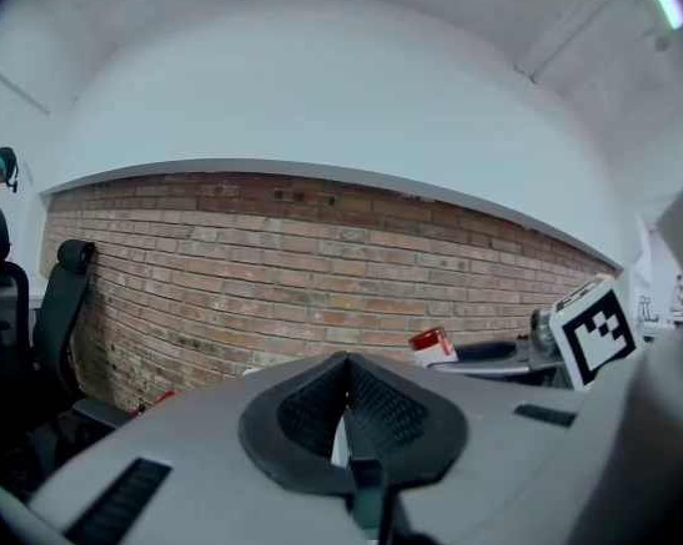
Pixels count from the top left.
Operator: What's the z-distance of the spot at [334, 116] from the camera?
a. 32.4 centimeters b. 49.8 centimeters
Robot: b
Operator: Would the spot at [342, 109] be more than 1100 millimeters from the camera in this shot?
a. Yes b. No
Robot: b
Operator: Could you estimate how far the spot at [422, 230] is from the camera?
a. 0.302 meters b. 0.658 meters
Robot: b
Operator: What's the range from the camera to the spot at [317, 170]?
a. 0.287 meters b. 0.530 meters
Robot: b
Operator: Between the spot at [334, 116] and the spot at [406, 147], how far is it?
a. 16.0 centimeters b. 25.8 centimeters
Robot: b
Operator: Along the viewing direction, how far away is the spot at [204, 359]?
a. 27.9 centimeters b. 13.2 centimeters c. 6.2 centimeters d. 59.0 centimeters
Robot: d
